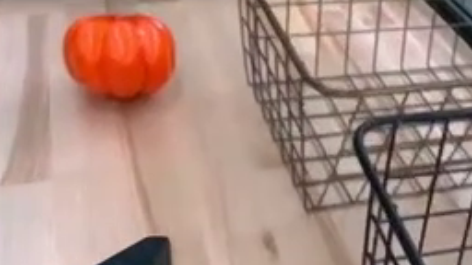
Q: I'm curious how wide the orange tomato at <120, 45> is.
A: approximately 7.8 cm
